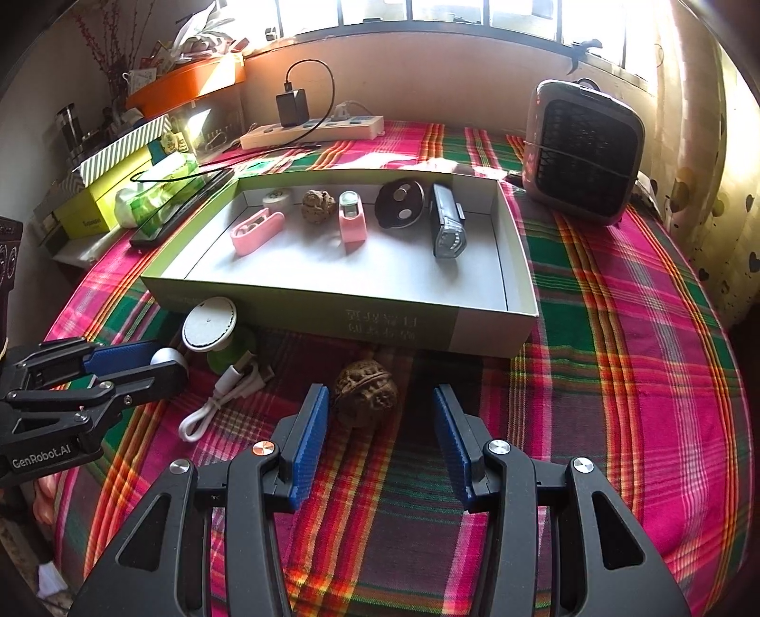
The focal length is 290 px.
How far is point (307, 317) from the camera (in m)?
0.14
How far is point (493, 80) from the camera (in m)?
0.37
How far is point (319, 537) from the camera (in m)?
0.10
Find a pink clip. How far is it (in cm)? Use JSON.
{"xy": [257, 230], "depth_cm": 20.7}
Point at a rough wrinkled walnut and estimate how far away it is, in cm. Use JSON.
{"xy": [365, 393], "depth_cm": 11.7}
